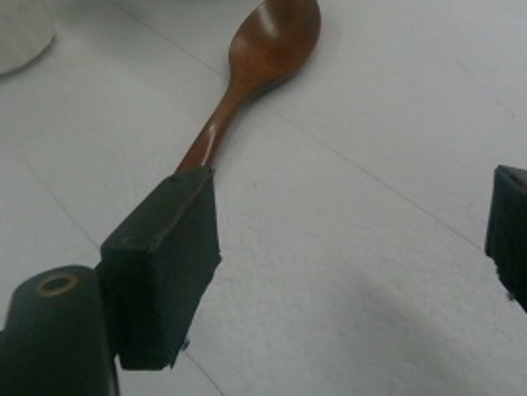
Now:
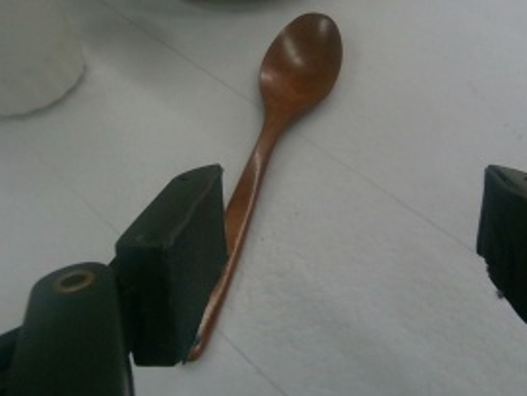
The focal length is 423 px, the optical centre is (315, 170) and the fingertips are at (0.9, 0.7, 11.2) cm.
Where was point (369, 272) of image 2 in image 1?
[330, 249]
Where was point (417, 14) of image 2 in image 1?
out of view
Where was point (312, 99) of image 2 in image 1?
[284, 70]
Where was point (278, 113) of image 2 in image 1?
[243, 80]
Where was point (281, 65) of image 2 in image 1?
[255, 37]
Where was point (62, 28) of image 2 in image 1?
out of view
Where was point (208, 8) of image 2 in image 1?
out of view
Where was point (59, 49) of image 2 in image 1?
[21, 11]
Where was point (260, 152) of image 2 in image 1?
[217, 118]
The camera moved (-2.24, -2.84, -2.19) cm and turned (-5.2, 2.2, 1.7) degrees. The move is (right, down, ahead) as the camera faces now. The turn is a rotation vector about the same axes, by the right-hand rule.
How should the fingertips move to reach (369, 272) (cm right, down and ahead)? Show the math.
Same point in image 1: (330, 249)
Lens distortion: small
With the camera's turn undone = (330, 249) rotated by (5.2, -2.2, -1.7) degrees = (315, 210)
Disparity in y = 210 - 272 = -62 px
Pixels from centre = 210 - 170 = 40 px
Depth = (focal length * move down - pixels from centre * move ahead) / disparity = (423 * (-2.84) - 40 * (-2.19)) / (-62) = (-1201.32 - (-87.6)) / (-62) = -1113.72 / (-62) = 18.0 cm
Right of the camera = (x - centre x) * depth / focal length = (369 - 315) * 18.0 / 423 = 2.3 cm
Down from the camera = (y - centre y) * depth / focal length = (272 - 170) * 18.0 / 423 = 4.3 cm
From the fingertips = (right, down, depth) - fingertips = (2.3, 4.3, 18.0) - (0.9, 0.7, 11.2) = (1.4, 3.6, 6.8) cm
Between the fingers? no
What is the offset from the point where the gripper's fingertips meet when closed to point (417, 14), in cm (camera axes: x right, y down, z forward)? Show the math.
Same point in image 1: out of view, so can't triangulate
Depth ≈ 26.5 cm
Right of the camera = (x - centre x) * depth / focal length = (417 - 315) * 26.5 / 423 = 6.4 cm
Down from the camera = (y - centre y) * depth / focal length = (14 - 170) * 26.5 / 423 = -9.8 cm
From the fingertips = (right, down, depth) - fingertips = (6.4, -9.8, 26.5) - (0.9, 0.7, 11.2) = (5.5, -10.5, 15.3) cm
Between the fingers? no
